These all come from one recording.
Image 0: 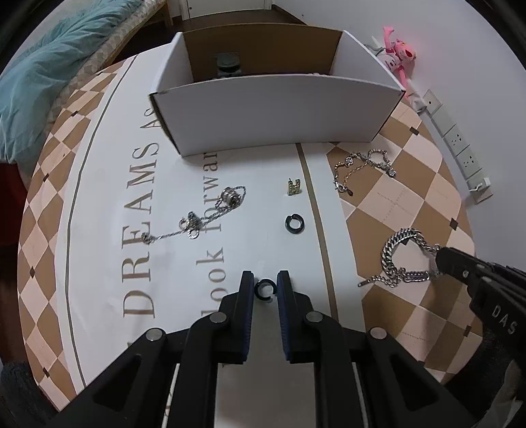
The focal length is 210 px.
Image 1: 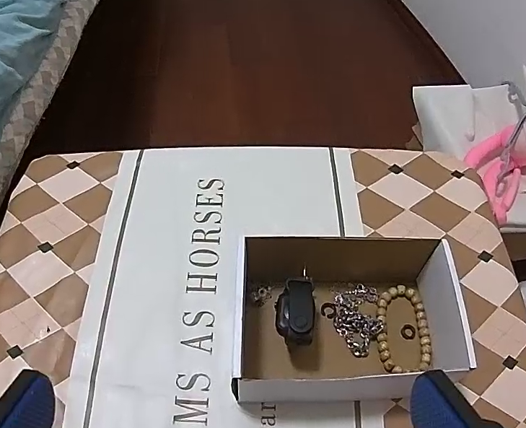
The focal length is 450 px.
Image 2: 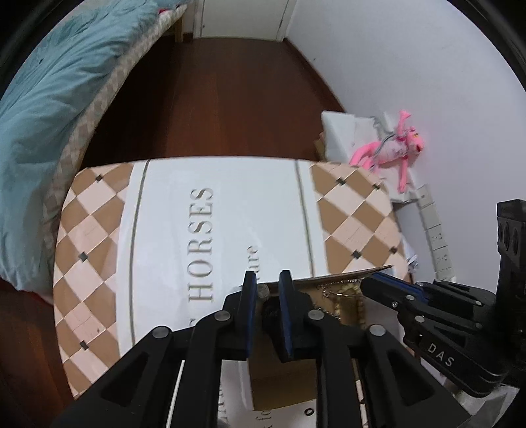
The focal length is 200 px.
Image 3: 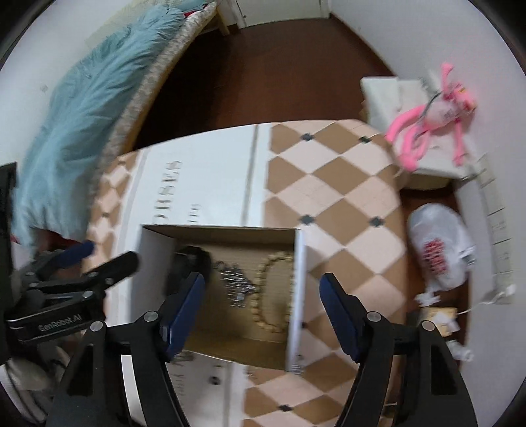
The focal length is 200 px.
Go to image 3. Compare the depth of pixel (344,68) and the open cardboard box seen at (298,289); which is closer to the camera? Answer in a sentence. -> When pixel (344,68) and the open cardboard box seen at (298,289) are compared by distance to the camera, the closer is the open cardboard box seen at (298,289).
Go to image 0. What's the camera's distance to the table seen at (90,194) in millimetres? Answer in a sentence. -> The table seen at (90,194) has a depth from the camera of 149 millimeters.
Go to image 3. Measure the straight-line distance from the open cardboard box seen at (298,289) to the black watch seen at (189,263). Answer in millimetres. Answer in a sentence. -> The black watch seen at (189,263) lies at a distance from the open cardboard box seen at (298,289) of about 122 millimeters.
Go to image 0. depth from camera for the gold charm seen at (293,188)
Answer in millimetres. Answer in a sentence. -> The depth of the gold charm seen at (293,188) is 156 millimeters.
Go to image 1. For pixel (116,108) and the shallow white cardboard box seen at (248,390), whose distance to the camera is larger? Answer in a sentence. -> Given pixel (116,108) and the shallow white cardboard box seen at (248,390), the farther one from the lens is pixel (116,108).
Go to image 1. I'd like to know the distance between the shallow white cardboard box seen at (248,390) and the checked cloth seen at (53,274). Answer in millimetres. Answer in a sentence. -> Measured in 3D, the distance from the shallow white cardboard box seen at (248,390) to the checked cloth seen at (53,274) is 233 millimeters.
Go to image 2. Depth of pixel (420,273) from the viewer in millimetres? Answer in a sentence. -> Pixel (420,273) has a depth from the camera of 661 millimeters.
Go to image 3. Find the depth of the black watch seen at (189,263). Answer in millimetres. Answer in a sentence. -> From the lens, the black watch seen at (189,263) is about 207 millimeters away.
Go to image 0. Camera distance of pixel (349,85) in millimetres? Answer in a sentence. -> The camera's distance to pixel (349,85) comes out to 112 millimeters.
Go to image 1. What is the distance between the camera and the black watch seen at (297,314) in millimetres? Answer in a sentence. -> The black watch seen at (297,314) lies at roughly 332 millimeters from the camera.
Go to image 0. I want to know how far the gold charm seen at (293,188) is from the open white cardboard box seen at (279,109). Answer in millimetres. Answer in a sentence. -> The segment joining the gold charm seen at (293,188) and the open white cardboard box seen at (279,109) has a length of 59 millimeters.
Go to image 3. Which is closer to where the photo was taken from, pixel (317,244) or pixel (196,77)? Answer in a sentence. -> Depth-wise, of pixel (317,244) and pixel (196,77), the nearer is pixel (317,244).
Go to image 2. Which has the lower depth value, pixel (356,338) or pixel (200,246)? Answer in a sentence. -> Of pixel (200,246) and pixel (356,338), the one nearer the lens is pixel (356,338).
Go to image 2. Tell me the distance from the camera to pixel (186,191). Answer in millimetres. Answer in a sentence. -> The distance from the camera to pixel (186,191) is 249 millimeters.
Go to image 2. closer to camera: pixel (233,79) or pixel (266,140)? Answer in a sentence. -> Of pixel (233,79) and pixel (266,140), the lower depth value goes to pixel (266,140).
